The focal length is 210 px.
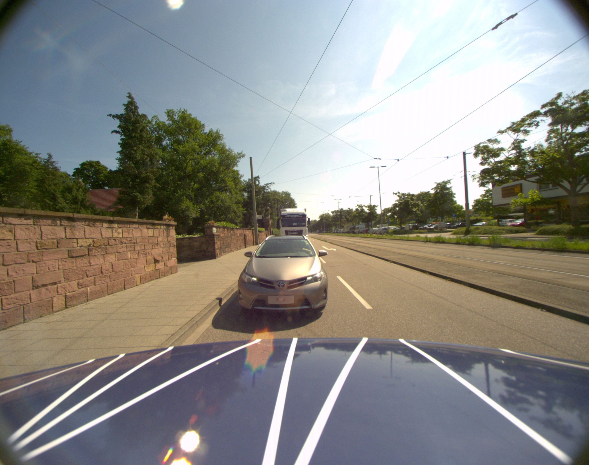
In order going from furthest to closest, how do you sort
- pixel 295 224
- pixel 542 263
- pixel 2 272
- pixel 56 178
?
pixel 56 178 → pixel 295 224 → pixel 542 263 → pixel 2 272

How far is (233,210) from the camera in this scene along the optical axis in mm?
29446

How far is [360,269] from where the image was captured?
8.71 metres

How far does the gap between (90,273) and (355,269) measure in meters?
8.31

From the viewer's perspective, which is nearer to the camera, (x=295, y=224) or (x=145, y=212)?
(x=295, y=224)

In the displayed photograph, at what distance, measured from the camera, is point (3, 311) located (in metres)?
3.28

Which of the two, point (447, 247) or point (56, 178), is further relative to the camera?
point (56, 178)

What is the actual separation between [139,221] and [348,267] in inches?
552

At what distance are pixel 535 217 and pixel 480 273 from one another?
26.4 metres

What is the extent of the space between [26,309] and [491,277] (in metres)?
10.9

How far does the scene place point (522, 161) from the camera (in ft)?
55.4

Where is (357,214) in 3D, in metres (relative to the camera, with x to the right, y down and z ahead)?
(22.02, -7.21, 73.81)

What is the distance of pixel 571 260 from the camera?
7.80 m

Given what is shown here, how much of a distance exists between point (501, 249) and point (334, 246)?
39.9 feet

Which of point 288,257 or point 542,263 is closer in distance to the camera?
point 288,257

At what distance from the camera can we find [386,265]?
31.8 ft

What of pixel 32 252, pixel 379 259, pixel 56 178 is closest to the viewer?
pixel 32 252

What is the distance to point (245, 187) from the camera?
121ft

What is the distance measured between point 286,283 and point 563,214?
37315 mm

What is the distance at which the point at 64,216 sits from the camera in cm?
1806

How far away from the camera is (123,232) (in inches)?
222

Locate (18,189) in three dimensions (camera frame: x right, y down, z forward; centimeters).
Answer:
(-3256, -529, 2433)

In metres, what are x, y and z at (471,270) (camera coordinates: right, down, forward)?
(6.18, 1.25, 7.27)
